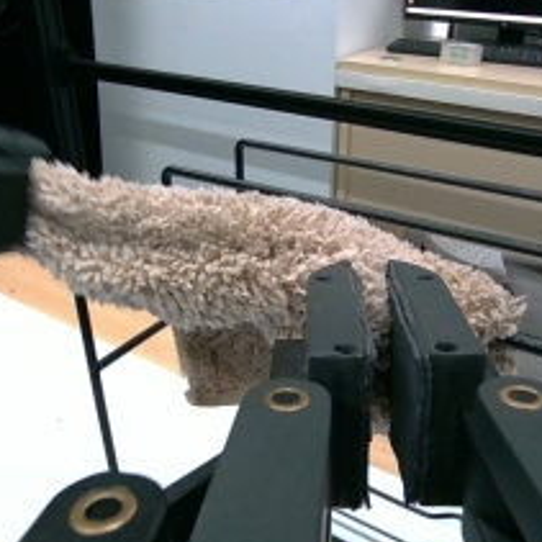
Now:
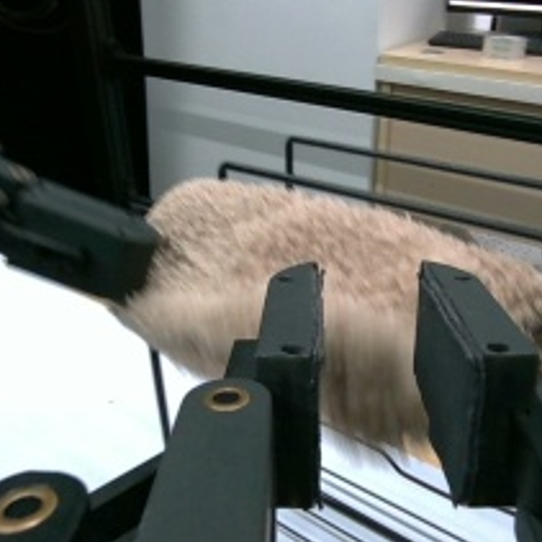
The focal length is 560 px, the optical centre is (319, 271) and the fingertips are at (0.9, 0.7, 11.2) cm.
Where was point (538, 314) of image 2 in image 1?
[493, 325]
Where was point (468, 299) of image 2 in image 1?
[427, 298]
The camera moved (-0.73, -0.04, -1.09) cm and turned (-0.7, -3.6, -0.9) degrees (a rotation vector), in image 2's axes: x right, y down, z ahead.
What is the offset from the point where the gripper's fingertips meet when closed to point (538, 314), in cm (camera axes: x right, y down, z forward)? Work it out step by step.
In image 1: (493, 325)
Lens distortion: small
Without the rotation = (493, 325) rotated by (0.7, 3.6, 0.9) degrees = (531, 322)
Disparity in y = 322 - 314 = 8 px, too small to triangulate
Depth by eye ≈ 11.9 cm
Right of the camera = (x - centre x) * depth / focal length = (538 - 319) * 11.9 / 560 = 4.7 cm
Down from the camera = (y - centre y) * depth / focal length = (314 - 271) * 11.9 / 560 = 0.9 cm
Offset = (right, down, depth) - fingertips = (4.7, 0.9, 11.9) - (0.9, 0.7, 11.2) = (3.8, 0.2, 0.7) cm
Between the fingers? maybe
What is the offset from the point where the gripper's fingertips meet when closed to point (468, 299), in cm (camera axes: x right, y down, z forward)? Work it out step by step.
In image 1: (427, 298)
Lens distortion: small
Without the rotation = (427, 298) rotated by (0.7, 3.6, 0.9) degrees = (464, 293)
Disparity in y = 293 - 299 = -6 px, too small to triangulate
Depth by eye ≈ 8.8 cm
Right of the camera = (x - centre x) * depth / focal length = (468 - 319) * 8.8 / 560 = 2.3 cm
Down from the camera = (y - centre y) * depth / focal length = (299 - 271) * 8.8 / 560 = 0.4 cm
Offset = (right, down, depth) - fingertips = (2.3, 0.4, 8.8) - (0.9, 0.7, 11.2) = (1.4, -0.3, -2.4) cm
Between the fingers? yes
